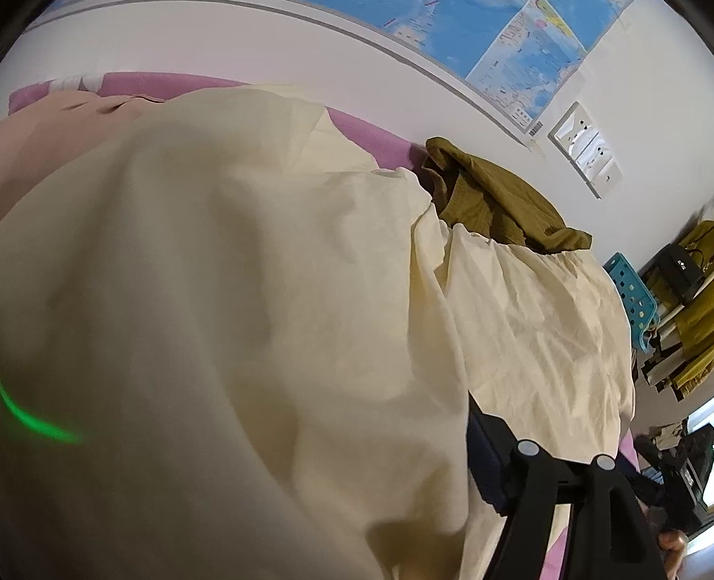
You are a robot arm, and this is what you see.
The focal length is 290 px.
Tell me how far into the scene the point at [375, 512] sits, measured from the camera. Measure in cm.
6.4 cm, roughly.
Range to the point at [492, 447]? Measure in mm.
71 mm.
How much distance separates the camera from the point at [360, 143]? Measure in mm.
308 mm.
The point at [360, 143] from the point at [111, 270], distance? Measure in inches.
Roughly 12.0 in in a straight line.
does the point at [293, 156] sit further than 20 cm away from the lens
no
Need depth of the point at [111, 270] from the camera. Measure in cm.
I'd say 6.2 cm.
